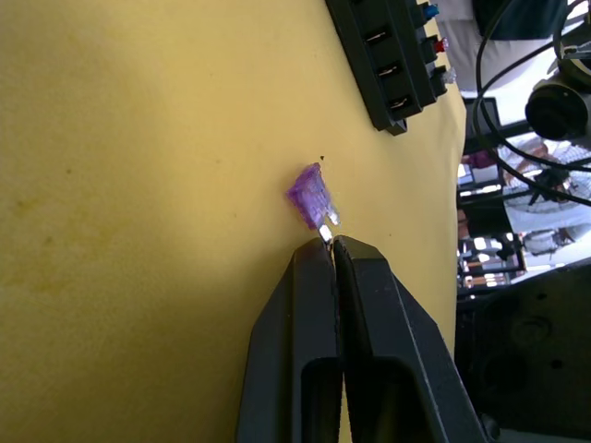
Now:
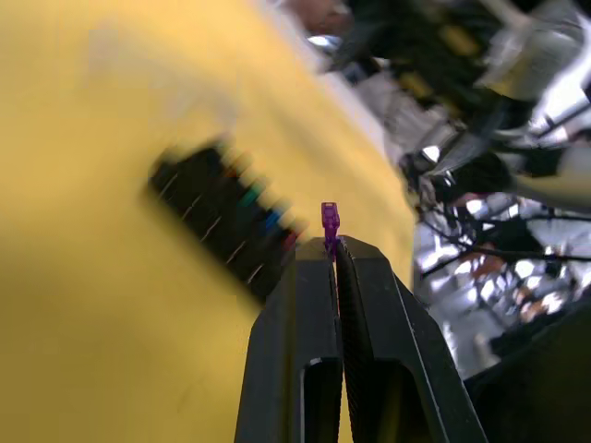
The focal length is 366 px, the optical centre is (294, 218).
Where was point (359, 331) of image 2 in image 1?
on the gripper
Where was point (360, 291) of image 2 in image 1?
on the gripper
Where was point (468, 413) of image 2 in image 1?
on the gripper
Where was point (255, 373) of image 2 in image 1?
on the gripper
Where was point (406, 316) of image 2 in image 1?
on the gripper
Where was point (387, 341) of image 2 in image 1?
on the gripper
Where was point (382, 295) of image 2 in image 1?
on the gripper
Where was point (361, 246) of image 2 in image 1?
on the gripper
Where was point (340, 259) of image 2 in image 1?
on the gripper
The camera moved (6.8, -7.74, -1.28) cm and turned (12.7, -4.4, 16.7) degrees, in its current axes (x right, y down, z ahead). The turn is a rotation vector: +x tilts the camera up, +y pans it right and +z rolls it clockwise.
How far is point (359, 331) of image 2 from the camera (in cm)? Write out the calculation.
In image 1: it moves with the camera, so can't triangulate
Depth by eye ≈ 6.3 cm
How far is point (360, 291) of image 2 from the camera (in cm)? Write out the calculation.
In image 1: it moves with the camera, so can't triangulate
Depth by eye ≈ 6.8 cm
